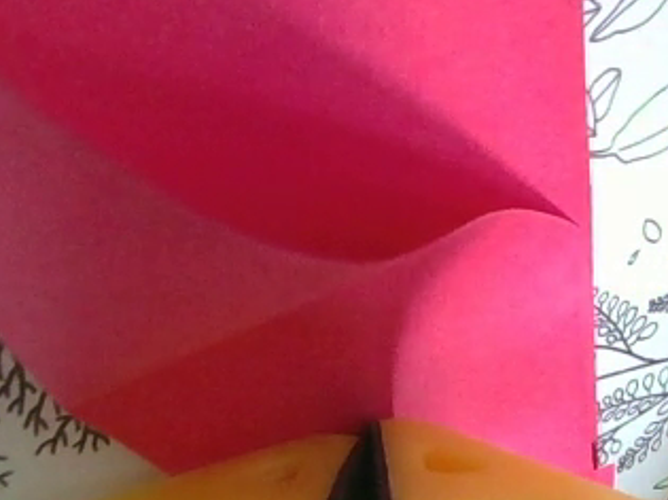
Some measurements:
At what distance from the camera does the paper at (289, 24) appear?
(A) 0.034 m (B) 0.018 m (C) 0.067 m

(C) 0.067 m

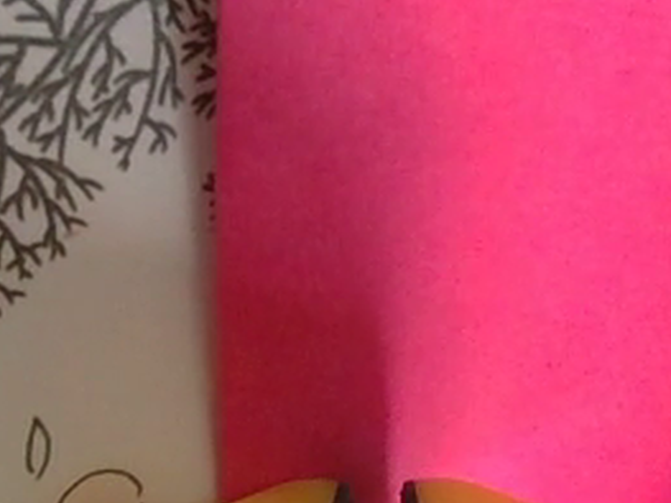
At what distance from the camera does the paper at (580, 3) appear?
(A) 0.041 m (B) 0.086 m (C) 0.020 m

(B) 0.086 m

